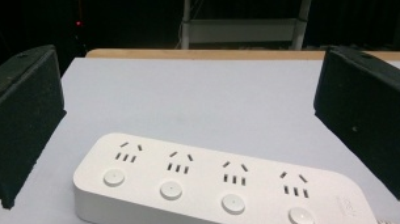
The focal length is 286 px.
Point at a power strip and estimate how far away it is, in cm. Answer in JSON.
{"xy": [218, 189], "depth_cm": 19.8}
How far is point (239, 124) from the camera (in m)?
0.335
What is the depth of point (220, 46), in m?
1.959
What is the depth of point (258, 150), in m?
0.295
